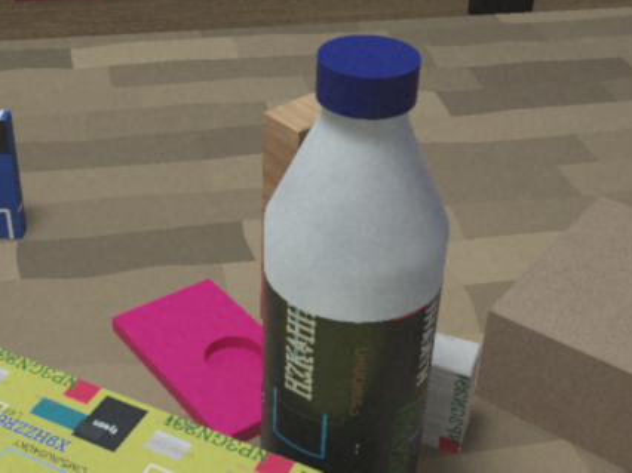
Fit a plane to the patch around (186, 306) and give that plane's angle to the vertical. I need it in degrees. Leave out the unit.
90
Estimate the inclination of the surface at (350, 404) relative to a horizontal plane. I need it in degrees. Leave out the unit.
90
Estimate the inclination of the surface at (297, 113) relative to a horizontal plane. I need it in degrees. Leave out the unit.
0
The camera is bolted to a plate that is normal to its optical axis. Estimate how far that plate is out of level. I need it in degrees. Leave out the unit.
55
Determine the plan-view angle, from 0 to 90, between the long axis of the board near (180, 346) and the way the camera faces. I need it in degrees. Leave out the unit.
39
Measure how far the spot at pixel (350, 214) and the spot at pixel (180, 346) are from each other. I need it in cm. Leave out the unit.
18
